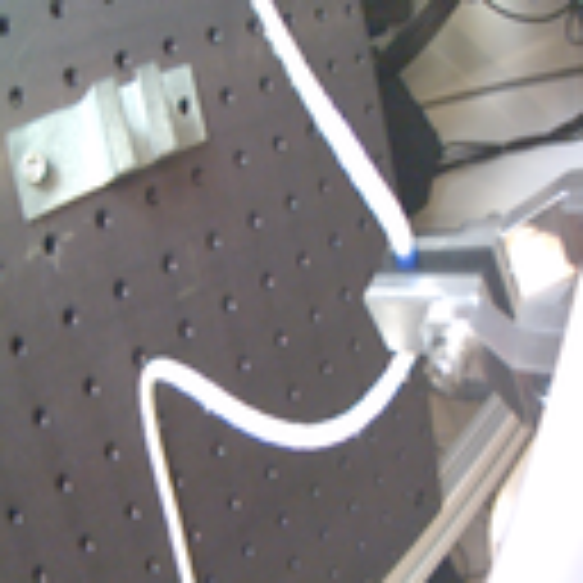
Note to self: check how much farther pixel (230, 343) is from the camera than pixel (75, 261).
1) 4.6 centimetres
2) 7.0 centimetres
1
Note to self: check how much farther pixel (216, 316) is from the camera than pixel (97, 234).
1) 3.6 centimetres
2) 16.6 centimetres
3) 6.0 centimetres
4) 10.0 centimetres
1
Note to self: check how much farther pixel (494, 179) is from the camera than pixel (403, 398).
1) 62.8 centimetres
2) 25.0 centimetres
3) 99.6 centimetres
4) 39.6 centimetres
1
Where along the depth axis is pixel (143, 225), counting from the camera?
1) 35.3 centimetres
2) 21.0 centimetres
2
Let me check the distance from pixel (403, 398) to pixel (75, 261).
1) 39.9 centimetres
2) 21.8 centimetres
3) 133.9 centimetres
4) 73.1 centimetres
2
